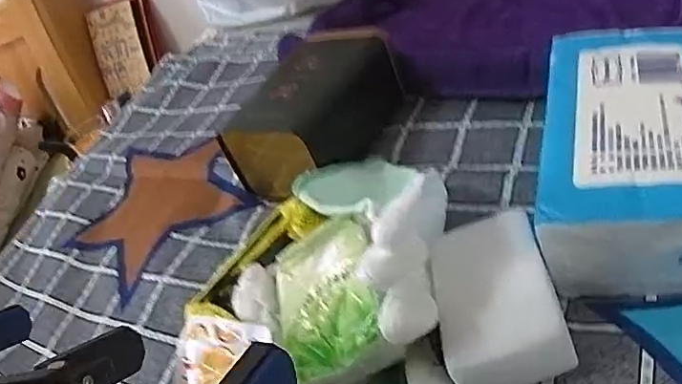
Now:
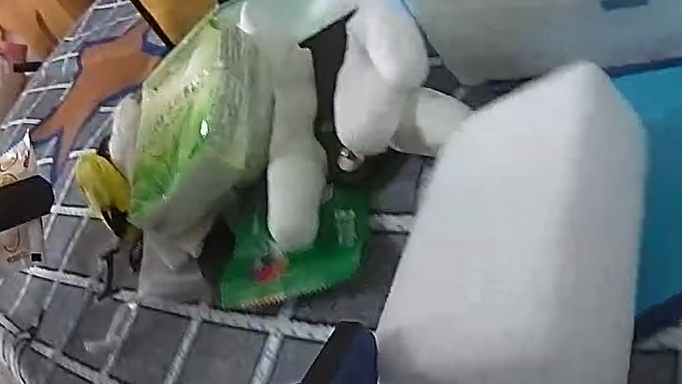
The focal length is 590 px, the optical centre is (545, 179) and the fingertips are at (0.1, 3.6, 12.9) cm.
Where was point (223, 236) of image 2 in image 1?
out of view
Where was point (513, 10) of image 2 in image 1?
[618, 258]
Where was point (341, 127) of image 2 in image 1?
[495, 338]
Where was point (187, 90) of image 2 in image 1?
[333, 277]
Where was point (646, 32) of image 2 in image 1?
out of view
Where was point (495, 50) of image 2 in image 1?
[597, 281]
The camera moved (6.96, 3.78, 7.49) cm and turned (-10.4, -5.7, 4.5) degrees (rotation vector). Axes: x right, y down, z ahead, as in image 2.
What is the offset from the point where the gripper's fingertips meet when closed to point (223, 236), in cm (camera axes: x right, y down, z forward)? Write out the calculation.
Match in image 1: out of view, so can't triangulate
Depth ≈ 18.7 cm
Right of the camera ≈ -11.5 cm
Down from the camera ≈ 2.0 cm
From the fingertips = (right, down, depth) − fingertips = (-11.5, 2.0, 18.7) − (0.1, 3.6, 12.9) = (-11.6, -1.6, 5.8) cm
Between the fingers? no
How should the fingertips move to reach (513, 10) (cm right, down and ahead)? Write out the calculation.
Match in image 1: (618, 258)
Lens distortion: small
With the camera's turn undone = (618, 258) rotated by (10.4, 5.7, -4.5) degrees = (680, 143)
Shift in x = 680 − 513 = 167 px
Pixels from centre = 680 − 545 = 135 px
Depth = (focal length × move right − pixels from centre × move ahead) ÷ shift = (590 × 6.96 − 135 × 7.49) ÷ 167 = (4106.4 − 1011.15) ÷ 167 = 3095.25 ÷ 167 = 18.5 cm
Right of the camera ≈ -1.0 cm
Down from the camera ≈ -5.5 cm
From the fingertips = (right, down, depth) − fingertips = (-1.0, -5.5, 18.5) − (0.1, 3.6, 12.9) = (-1.1, -9.1, 5.6) cm
Between the fingers? no
